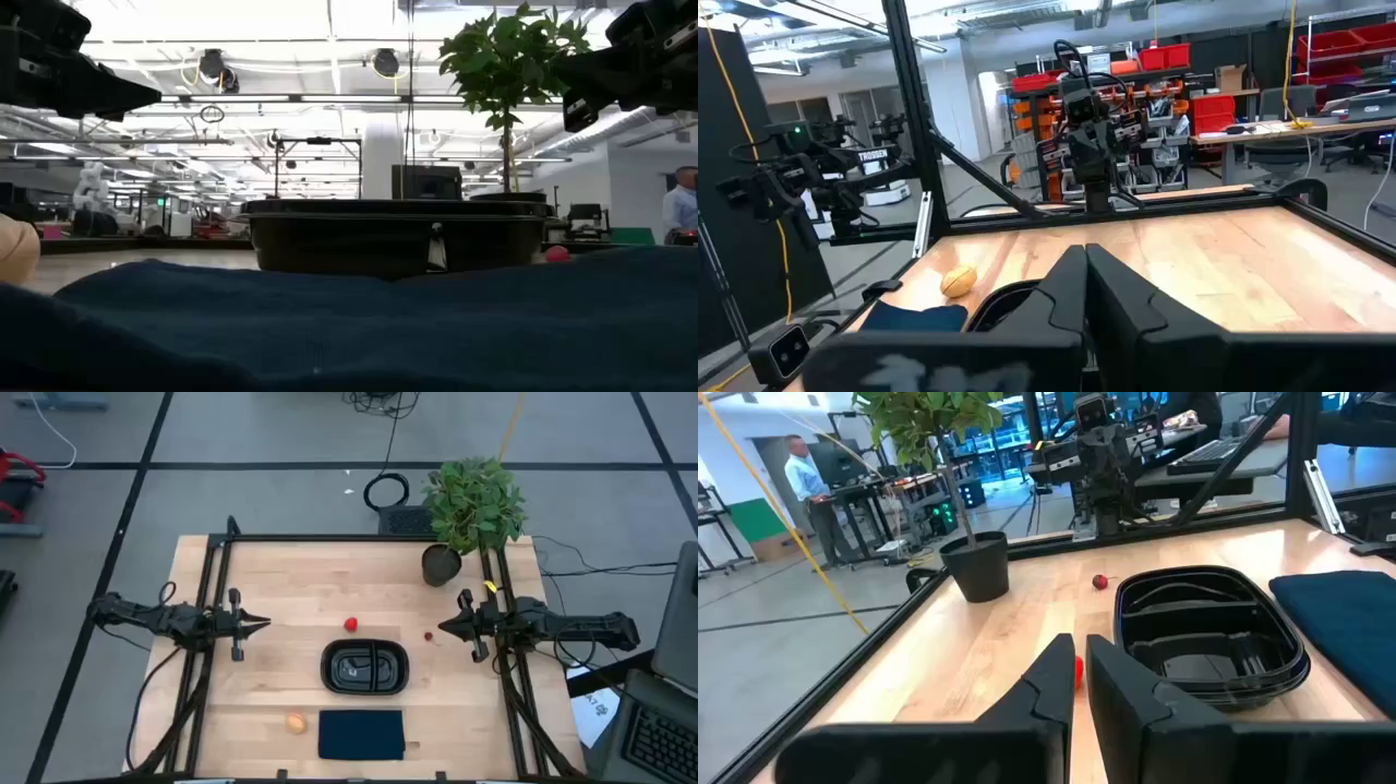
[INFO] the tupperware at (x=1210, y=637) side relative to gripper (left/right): right
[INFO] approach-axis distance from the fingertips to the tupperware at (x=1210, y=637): 9.8in
